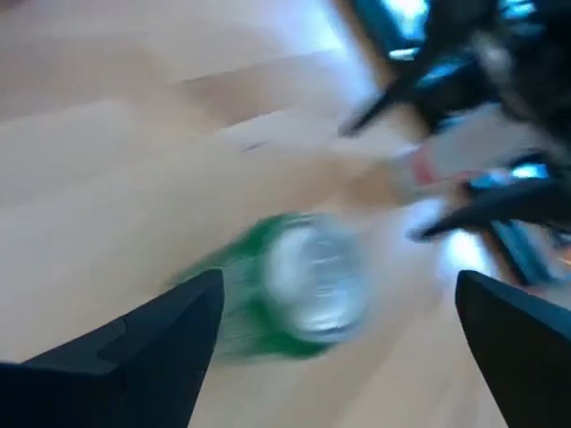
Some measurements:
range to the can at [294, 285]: 152 mm.
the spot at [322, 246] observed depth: 164 mm.
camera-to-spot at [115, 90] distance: 273 mm.
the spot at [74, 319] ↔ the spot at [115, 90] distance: 156 mm.
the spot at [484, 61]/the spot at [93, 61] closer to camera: The spot at [484, 61].
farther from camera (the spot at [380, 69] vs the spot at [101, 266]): The spot at [380, 69].
